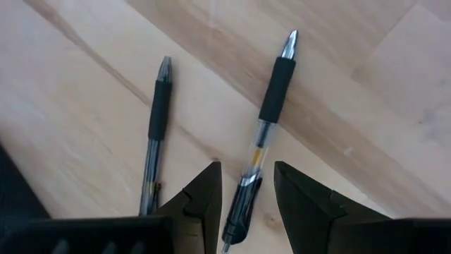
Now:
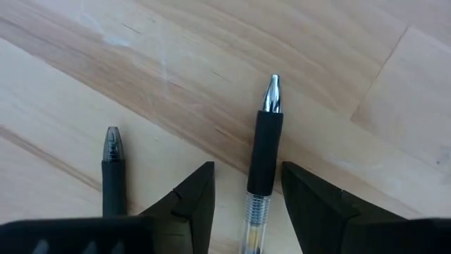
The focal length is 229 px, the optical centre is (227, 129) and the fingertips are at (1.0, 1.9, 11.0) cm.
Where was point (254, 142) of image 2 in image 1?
[269, 84]
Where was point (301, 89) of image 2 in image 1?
[314, 46]
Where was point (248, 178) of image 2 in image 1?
[260, 111]
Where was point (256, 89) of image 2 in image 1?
[278, 42]
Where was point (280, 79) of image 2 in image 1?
[298, 34]
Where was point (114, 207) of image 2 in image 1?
[158, 121]
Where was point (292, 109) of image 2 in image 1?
[304, 61]
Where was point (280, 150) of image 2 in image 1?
[289, 92]
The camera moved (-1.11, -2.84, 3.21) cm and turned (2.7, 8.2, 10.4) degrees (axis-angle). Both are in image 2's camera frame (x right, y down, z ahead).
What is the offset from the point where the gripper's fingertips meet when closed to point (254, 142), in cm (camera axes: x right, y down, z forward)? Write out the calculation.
Match in image 1: (269, 84)
Lens distortion: small
Corrected for the turn = (269, 84) rotated by (-2.7, -8.2, -10.4) degrees = (228, 92)
Disparity in y = 92 − 142 = -50 px
Pixels from centre = 92 − 129 = -37 px
Depth = (focal length × move down − pixels from centre × move ahead) ÷ disparity = (229 × (-2.84) − (-37) × 3.21) ÷ (-50) = (-650.36 − (-118.77)) ÷ (-50) = -531.59 ÷ (-50) = 10.6 cm
Right of the camera = (x − centre x) × depth ÷ focal length = (254 − 227) × 10.6 ÷ 229 = 1.2 cm
Down from the camera = (y − centre y) × depth ÷ focal length = (142 − 129) × 10.6 ÷ 229 = 0.6 cm
From the fingertips = (right, down, depth) − fingertips = (1.2, 0.6, 10.6) − (1.0, 1.9, 11.0) = (0.2, -1.3, -0.4) cm
Between the fingers? maybe
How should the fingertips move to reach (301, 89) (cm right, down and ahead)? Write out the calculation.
Match in image 1: (314, 46)
Lens distortion: small
Corrected for the turn = (314, 46) rotated by (-2.7, -8.2, -10.4) degrees = (263, 50)
Disparity in y = 50 − 89 = -39 px
Pixels from centre = 50 − 129 = -79 px
Depth = (focal length × move down − pixels from centre × move ahead) ÷ disparity = (229 × (-2.84) − (-79) × 3.21) ÷ (-39) = (-650.36 − (-253.59)) ÷ (-39) = -396.77 ÷ (-39) = 10.2 cm
Right of the camera = (x − centre x) × depth ÷ focal length = (301 − 227) × 10.2 ÷ 229 = 3.3 cm
Down from the camera = (y − centre y) × depth ÷ focal length = (89 − 129) × 10.2 ÷ 229 = -1.8 cm
From the fingertips = (right, down, depth) − fingertips = (3.3, -1.8, 10.2) − (1.0, 1.9, 11.0) = (2.3, -3.7, -0.8) cm
Between the fingers? no
